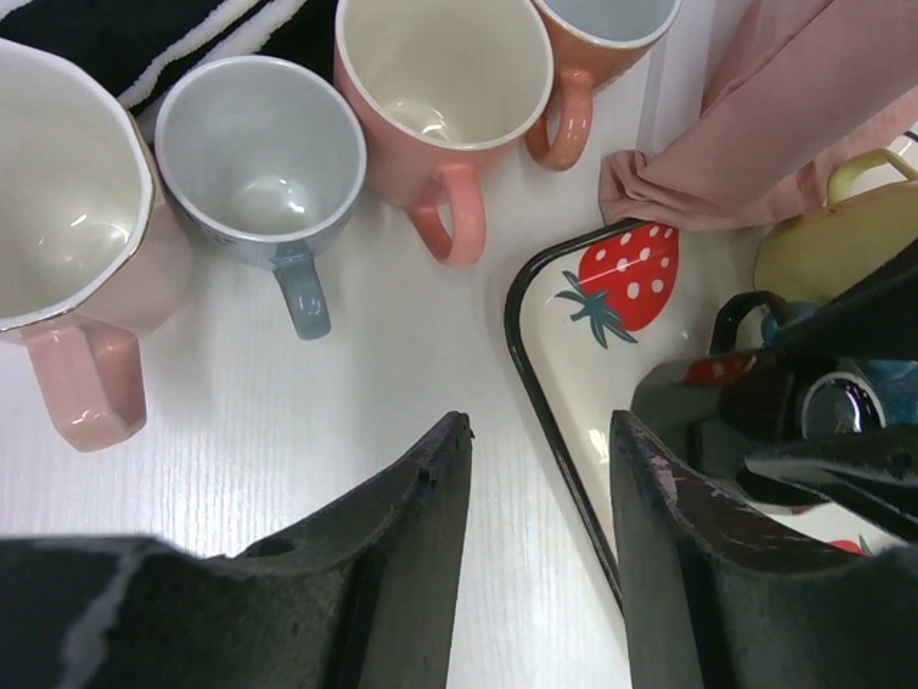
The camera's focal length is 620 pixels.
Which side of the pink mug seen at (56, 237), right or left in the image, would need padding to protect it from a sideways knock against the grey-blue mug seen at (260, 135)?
Right.

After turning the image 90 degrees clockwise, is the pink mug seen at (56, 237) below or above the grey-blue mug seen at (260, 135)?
Above.

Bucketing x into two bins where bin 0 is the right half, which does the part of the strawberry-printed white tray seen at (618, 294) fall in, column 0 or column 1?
Column 0.

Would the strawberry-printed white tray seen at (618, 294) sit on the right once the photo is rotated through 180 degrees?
No.

